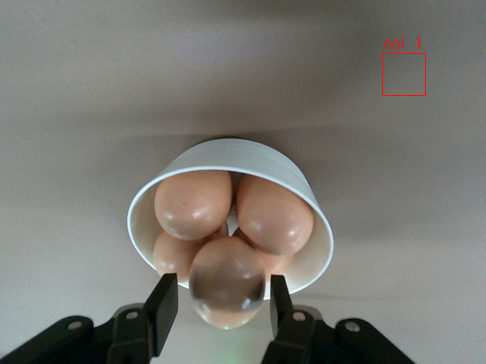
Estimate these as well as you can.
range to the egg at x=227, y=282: 6 in.
